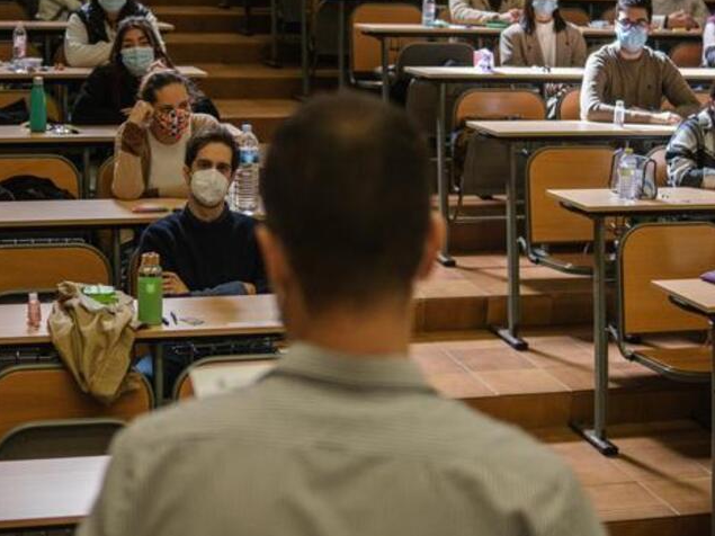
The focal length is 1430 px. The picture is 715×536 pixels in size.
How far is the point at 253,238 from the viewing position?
15.8ft

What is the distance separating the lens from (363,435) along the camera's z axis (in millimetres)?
1242

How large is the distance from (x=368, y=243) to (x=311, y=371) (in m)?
0.13

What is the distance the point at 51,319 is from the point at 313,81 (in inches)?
242

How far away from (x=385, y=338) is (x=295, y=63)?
9.23m

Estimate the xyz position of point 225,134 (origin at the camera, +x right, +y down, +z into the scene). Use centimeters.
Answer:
(-45, -45, 483)

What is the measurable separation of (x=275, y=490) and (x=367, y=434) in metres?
0.09

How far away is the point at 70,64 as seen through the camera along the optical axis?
783cm

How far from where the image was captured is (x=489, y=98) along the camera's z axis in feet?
24.3

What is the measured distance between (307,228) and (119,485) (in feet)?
0.93

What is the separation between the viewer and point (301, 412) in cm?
125

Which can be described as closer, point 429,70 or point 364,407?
point 364,407

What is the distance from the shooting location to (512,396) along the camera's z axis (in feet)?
18.4

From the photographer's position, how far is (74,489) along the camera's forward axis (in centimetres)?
305

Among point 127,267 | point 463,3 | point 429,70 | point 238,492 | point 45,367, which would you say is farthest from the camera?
point 463,3

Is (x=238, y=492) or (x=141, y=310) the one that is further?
(x=141, y=310)

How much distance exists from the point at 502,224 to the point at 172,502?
20.7 ft

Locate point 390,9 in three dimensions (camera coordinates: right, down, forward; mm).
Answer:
(208, -1647, 9094)

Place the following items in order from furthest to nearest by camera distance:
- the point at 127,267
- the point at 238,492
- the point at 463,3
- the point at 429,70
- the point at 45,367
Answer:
the point at 463,3, the point at 429,70, the point at 127,267, the point at 45,367, the point at 238,492

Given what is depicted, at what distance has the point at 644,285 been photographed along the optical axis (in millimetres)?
5407

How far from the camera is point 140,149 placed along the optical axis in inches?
222

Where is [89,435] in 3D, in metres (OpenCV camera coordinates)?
(-0.70, 0.44, 3.72)

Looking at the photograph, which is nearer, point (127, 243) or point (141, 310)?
point (141, 310)
